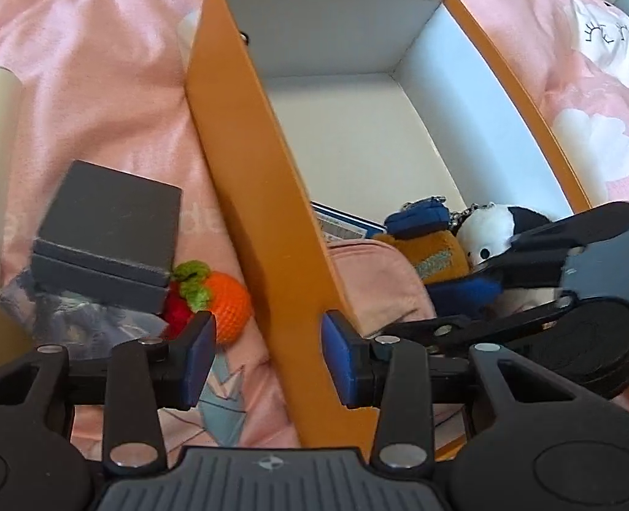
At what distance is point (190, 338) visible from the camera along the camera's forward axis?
11.7 centimetres

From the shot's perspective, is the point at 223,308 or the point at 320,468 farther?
the point at 223,308

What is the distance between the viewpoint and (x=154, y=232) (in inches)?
9.05

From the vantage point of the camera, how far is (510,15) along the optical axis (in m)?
0.41

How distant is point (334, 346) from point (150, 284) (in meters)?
0.12

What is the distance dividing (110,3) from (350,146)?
0.752 feet

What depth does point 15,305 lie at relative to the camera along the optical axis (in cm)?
20.6

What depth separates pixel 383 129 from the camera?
398 mm

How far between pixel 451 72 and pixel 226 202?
0.756ft

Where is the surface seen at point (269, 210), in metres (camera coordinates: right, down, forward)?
(-0.023, -0.023, 0.236)

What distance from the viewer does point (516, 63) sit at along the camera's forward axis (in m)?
0.39

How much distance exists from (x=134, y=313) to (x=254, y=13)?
0.22 metres

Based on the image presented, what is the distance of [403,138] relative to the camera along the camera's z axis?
1.321ft

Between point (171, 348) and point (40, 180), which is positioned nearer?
point (171, 348)

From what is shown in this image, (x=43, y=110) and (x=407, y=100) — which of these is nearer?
(x=43, y=110)

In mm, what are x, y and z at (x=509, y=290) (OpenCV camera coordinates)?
(120, 23, 264)

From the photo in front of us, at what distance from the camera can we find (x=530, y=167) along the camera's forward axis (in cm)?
32.7

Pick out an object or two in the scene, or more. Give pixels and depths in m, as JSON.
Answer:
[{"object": "crocheted orange fruit", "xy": [229, 300], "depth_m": 0.252}, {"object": "orange box", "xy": [262, 172], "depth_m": 0.235}, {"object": "grey box", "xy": [112, 227], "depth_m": 0.219}, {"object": "patterned pouch", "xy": [72, 319], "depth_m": 0.215}]
